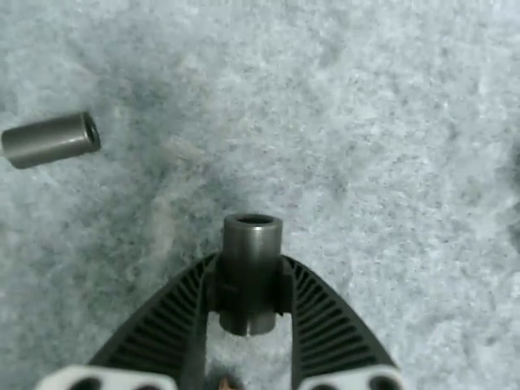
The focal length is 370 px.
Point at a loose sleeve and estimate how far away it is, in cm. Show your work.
Pixel: (49, 138)
Edge pixels: (43, 120), (53, 161)
Size in pixels = sqrt((53 - 43)**2 + (161 - 120)**2) = 42 px
Actual size ~ 1.7 cm
Depth = focal length * actual size / size in pixels = 370 * 1.7 / 42 = 15.0 cm
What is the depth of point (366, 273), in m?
0.154
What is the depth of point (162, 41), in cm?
18.5
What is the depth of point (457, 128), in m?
0.180
